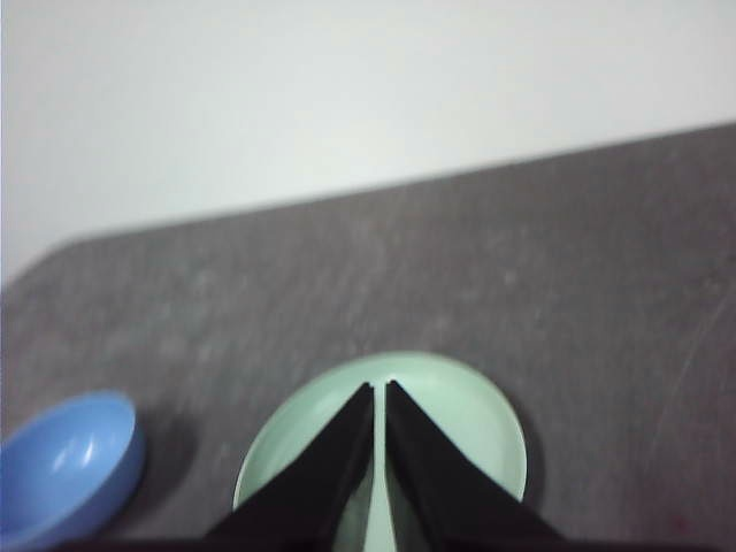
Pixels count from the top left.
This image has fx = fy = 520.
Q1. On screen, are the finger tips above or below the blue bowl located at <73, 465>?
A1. above

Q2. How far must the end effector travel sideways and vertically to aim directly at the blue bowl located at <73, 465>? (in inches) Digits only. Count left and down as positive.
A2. 10, 10

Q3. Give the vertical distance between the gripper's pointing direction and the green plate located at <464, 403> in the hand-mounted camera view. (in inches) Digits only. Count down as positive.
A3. 6

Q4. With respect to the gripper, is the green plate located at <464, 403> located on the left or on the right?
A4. right

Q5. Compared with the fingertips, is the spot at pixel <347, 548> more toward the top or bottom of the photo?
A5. bottom

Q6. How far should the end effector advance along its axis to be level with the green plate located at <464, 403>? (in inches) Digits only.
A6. 9

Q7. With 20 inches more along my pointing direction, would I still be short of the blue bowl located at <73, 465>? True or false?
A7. false

